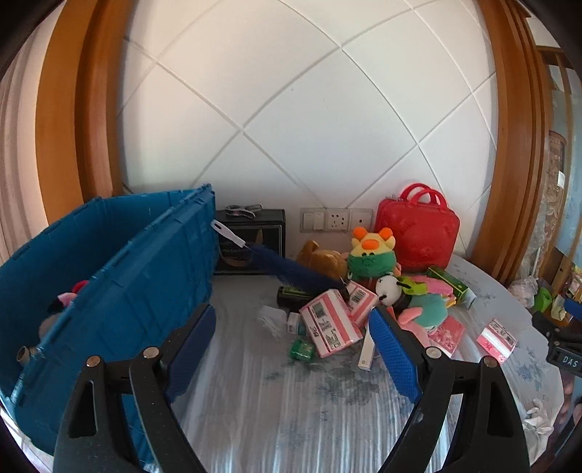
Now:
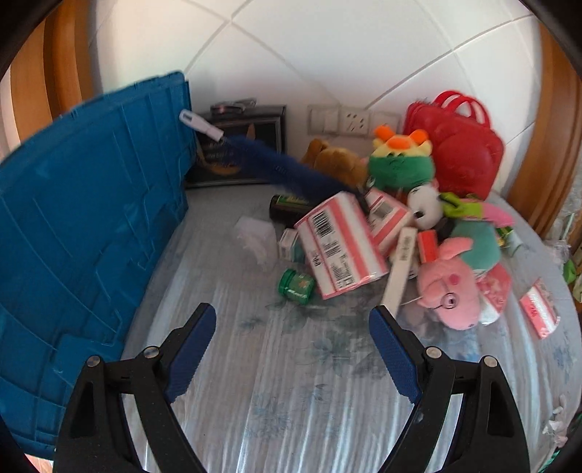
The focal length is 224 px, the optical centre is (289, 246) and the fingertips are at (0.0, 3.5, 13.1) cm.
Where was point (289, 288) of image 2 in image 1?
[298, 352]
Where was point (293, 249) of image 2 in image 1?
[297, 326]
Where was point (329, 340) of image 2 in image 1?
[327, 383]
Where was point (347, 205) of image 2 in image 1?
[334, 297]
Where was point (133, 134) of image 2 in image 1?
[190, 244]
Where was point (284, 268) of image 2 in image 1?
[291, 339]
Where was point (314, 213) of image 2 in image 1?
[312, 303]
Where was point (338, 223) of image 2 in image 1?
[328, 309]
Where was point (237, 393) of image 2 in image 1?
[269, 421]
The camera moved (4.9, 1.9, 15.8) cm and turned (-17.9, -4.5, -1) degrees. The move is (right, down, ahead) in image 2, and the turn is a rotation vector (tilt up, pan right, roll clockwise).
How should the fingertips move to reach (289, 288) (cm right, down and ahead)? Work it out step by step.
Same point in image 1: (298, 352)
Lens distortion: small
Corrected for the turn = (298, 352) rotated by (17.9, 4.5, 1) degrees = (313, 276)
Disparity in x = 313 - 289 = 24 px
Pixels from centre = 313 - 289 = 24 px
Depth = (focal length * move right - pixels from centre * move ahead) / disparity = (224 * 4.9 - 24 * 15.8) / 24 = (1097.6 - 379.2) / 24 = 718.4 / 24 = 29.9 cm
Right of the camera = (x - centre x) * depth / focal length = (289 - 289) * 29.9 / 224 = 0.0 cm
Down from the camera = (y - centre y) * depth / focal length = (288 - 246) * 29.9 / 224 = 5.6 cm
From the fingertips = (right, down, depth) - fingertips = (0.0, 5.6, 29.9) - (0.0, 3.5, 13.1) = (0.0, 2.1, 16.8) cm
Is that point where the fingertips would close? no
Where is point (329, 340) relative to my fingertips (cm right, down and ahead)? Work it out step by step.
Same point in image 1: (327, 383)
Lens distortion: too large to triangulate
Depth ≈ 27.2 cm
Right of the camera ≈ 5.2 cm
Down from the camera ≈ 12.3 cm
From the fingertips = (right, down, depth) - fingertips = (5.2, 12.3, 27.2) - (0.0, 3.5, 13.1) = (5.2, 8.8, 14.1) cm
Is that point where the fingertips would close? no
